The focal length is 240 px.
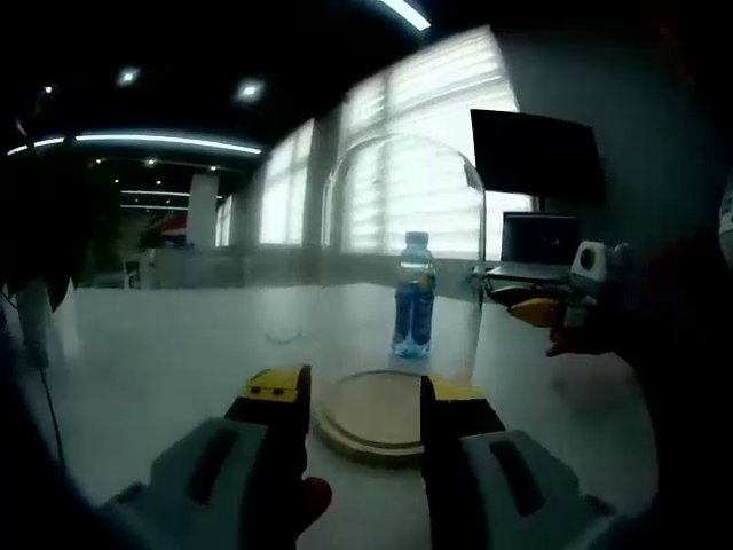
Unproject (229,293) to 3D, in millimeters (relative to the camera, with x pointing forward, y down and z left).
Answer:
(847, 109, 572)

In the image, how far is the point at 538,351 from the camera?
1.257 ft

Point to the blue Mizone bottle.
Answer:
(414, 296)

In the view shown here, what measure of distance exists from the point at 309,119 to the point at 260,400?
3.880m

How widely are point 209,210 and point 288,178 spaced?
81.40 inches

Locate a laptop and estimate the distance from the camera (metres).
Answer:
(544, 243), 0.852 metres

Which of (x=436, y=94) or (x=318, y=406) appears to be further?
(x=436, y=94)

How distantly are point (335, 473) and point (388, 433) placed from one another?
64 mm

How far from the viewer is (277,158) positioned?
3.726 m

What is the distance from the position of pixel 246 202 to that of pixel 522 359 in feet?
17.622

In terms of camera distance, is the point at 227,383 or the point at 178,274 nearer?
the point at 227,383

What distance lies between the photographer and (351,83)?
2.427 metres

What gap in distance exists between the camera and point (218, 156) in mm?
3531

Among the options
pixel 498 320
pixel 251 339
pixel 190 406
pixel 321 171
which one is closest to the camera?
pixel 190 406

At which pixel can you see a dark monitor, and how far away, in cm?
(533, 154), 78.5 cm

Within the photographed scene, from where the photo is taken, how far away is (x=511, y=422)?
19.5cm

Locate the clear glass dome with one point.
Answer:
(401, 258)

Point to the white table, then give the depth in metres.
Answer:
(172, 344), 0.319 metres

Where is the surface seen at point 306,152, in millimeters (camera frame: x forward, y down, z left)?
(3085, -1611, 937)

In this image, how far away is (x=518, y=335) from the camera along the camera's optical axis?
19.53 inches

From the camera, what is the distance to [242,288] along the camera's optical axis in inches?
39.54

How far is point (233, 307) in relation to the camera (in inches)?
25.58
